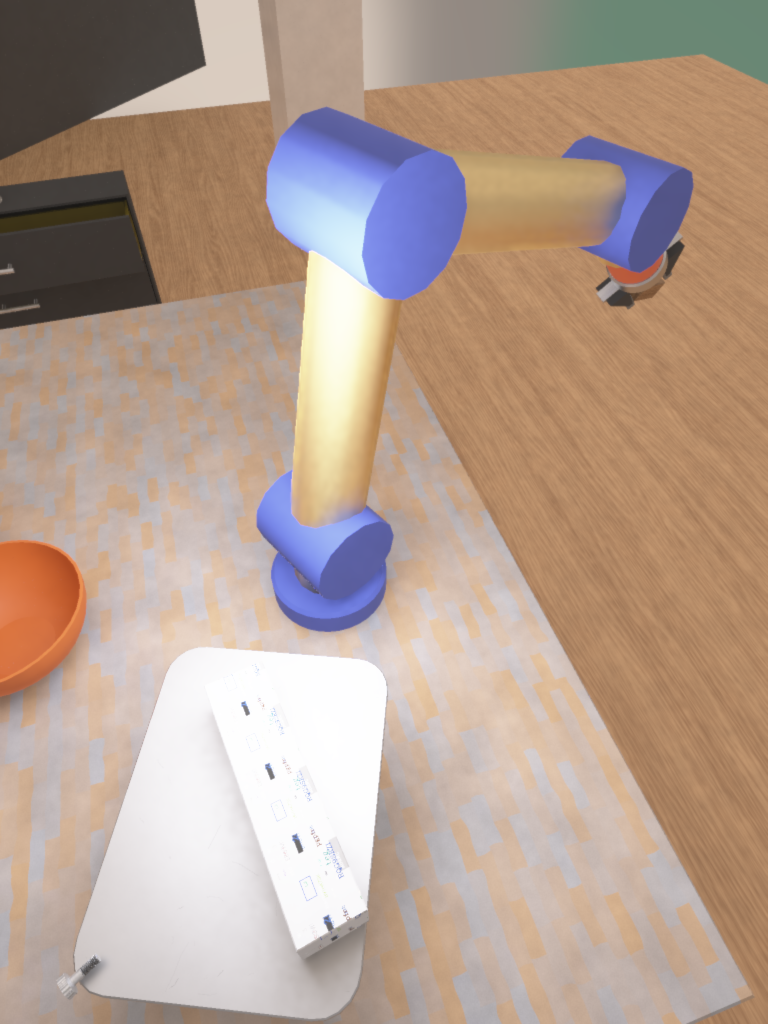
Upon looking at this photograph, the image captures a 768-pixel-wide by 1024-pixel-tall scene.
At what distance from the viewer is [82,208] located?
65.95 inches

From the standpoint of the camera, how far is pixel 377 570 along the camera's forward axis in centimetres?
68.2

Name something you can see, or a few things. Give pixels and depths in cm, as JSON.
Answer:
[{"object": "bolt", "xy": [79, 975], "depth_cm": 39.7}]

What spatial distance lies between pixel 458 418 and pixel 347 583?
165.1 centimetres

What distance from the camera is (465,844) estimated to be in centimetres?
56.3

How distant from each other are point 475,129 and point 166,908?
445.1 centimetres

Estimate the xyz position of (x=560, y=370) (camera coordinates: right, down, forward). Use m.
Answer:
(0.652, -0.523, 2.403)

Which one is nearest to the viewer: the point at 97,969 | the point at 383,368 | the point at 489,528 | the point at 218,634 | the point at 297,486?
the point at 97,969

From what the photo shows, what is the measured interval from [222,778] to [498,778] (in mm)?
258

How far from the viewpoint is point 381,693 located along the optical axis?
527 mm

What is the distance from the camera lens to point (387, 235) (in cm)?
41.9

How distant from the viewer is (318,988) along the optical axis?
40.1 centimetres

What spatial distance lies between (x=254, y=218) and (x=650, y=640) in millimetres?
2701

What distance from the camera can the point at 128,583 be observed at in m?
0.743

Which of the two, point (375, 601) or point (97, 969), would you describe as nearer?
point (97, 969)

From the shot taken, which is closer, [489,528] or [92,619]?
[92,619]

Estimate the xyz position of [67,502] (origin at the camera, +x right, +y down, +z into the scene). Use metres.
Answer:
(-0.401, -0.012, 0.825)

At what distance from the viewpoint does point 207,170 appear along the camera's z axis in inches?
141.29
